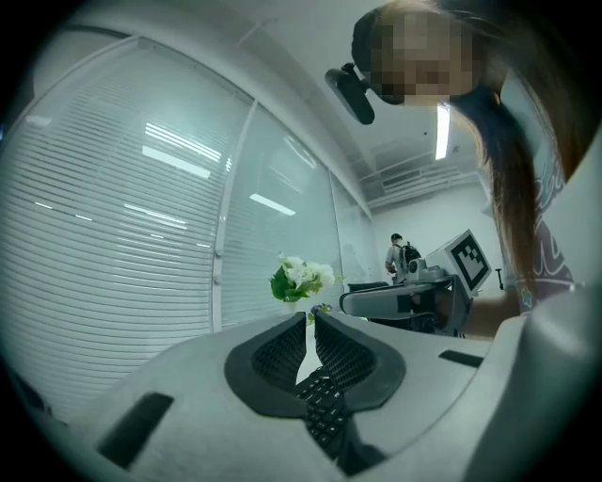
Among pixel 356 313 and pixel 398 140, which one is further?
pixel 398 140

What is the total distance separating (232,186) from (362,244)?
2041mm

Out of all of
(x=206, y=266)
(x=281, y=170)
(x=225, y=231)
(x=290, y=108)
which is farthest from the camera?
(x=290, y=108)

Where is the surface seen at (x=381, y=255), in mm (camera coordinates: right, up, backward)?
(1880, -376, -3232)

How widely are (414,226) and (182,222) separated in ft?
13.686

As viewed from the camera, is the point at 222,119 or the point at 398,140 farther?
the point at 398,140

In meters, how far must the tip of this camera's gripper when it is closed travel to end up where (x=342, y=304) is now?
0.049

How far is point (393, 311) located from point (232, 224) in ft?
2.090

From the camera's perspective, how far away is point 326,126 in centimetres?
223.0

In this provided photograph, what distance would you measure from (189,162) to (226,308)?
0.629m

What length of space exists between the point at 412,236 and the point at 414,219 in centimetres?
47.0

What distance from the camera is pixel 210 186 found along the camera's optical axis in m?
0.531

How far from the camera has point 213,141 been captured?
56.5 cm

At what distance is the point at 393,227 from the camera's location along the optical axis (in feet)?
10.915

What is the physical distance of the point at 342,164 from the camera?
95.33 inches

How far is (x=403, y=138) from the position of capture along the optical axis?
7.378 feet

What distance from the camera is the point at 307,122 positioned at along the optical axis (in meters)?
1.642

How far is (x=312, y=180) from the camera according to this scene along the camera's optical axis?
1.318 metres

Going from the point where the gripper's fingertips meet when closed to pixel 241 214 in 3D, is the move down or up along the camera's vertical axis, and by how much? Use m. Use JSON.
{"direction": "up", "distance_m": 0.178}

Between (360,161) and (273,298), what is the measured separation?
10.910ft

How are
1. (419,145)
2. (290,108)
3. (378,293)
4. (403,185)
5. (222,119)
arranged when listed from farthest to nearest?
(403,185) > (419,145) > (290,108) > (222,119) > (378,293)

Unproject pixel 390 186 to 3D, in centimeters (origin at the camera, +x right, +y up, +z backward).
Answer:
(222.7, 138.9, -322.6)

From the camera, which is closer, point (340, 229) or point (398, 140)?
point (340, 229)

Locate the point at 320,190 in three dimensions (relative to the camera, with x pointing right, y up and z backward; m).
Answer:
(0.156, 0.507, -1.393)

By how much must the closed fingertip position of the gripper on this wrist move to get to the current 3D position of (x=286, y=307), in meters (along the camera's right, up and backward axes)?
(-0.068, -0.163, -0.320)

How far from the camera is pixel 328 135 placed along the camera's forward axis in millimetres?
2324

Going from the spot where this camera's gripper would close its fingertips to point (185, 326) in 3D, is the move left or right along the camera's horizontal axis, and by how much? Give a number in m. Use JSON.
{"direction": "left", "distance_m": 0.400}
